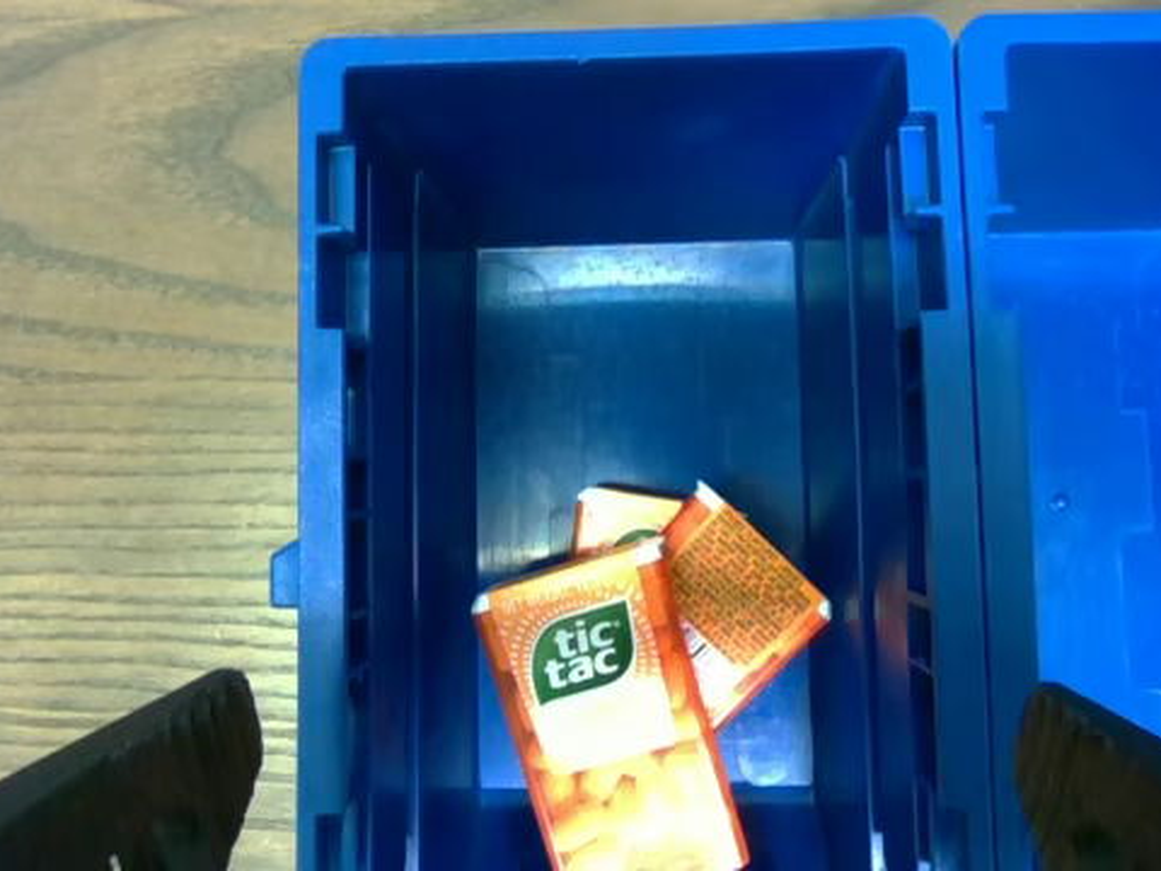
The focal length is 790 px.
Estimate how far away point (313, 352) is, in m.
0.117
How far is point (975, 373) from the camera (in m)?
0.113
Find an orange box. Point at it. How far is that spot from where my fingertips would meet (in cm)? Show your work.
Where the fingertips would meet: pixel (621, 727), depth ≈ 9.6 cm
Orange box: pixel (579, 627), depth ≈ 14.6 cm
Forward = object depth - fingertip depth = 14.6 - 9.6 = 5.0 cm
Right of the fingertips ≈ -0.8 cm
Down from the fingertips ≈ 0.0 cm
Distance = √(forward² + right² + down²) = √(5.0² + (-0.8)² + 0.0²) = 5.1 cm
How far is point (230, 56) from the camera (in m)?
0.211
